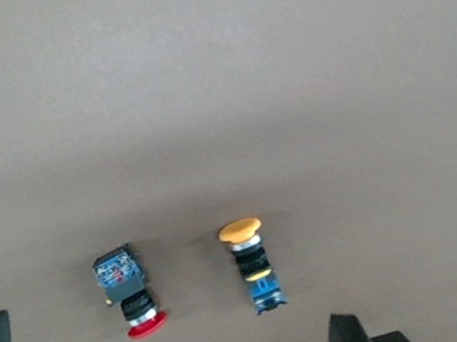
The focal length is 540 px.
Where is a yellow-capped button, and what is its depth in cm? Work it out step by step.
Location: (237, 233)
Edge pixels: (221, 240), (260, 221)
Apparent span = sqrt((260 - 221)^2 + (240 - 221)^2) = 43 px
Real span ≈ 3.9 cm
Depth = focal length * real span / apparent span = 540 * 3.9 / 43 = 49.0 cm
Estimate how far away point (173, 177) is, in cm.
50.1
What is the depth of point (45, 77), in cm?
48.5
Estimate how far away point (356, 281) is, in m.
0.52
